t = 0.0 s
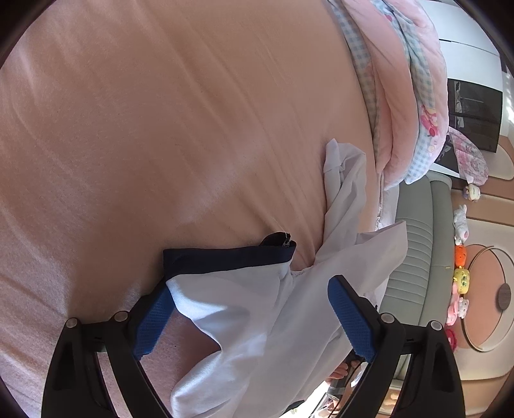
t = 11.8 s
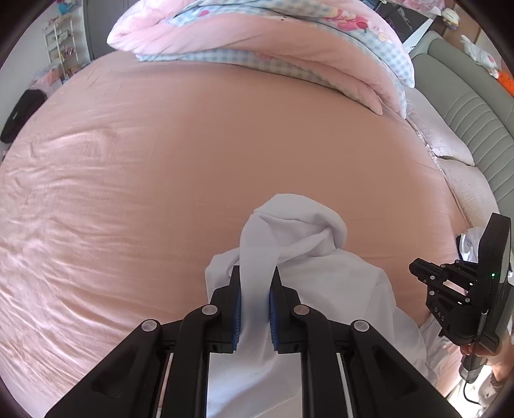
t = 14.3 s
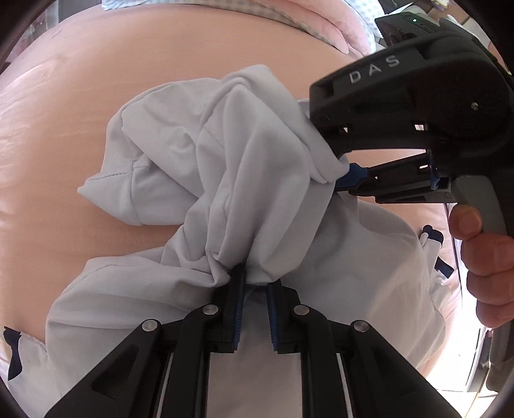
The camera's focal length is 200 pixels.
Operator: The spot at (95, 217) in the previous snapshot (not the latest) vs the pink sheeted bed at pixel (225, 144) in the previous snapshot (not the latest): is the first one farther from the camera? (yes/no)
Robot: no
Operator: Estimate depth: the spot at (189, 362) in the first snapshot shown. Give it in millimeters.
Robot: 112 mm
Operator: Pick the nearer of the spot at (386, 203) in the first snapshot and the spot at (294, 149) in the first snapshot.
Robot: the spot at (294, 149) in the first snapshot
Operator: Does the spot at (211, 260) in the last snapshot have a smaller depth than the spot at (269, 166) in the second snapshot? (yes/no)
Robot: yes
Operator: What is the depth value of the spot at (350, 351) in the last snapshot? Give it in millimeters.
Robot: 60 mm
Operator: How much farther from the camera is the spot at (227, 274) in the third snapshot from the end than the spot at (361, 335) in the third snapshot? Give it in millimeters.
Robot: 60 mm
